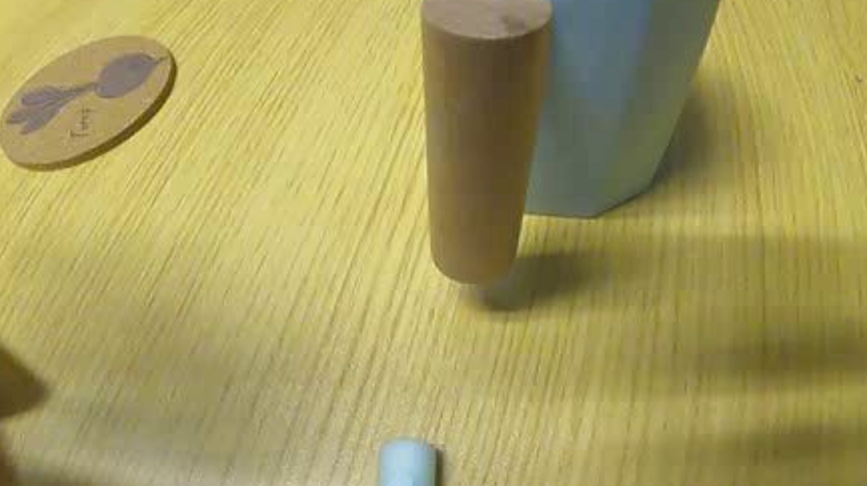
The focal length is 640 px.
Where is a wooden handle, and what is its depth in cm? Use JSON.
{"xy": [489, 17], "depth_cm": 9.8}
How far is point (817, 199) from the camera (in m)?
0.19
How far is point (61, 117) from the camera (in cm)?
24.1
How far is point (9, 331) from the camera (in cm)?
19.2
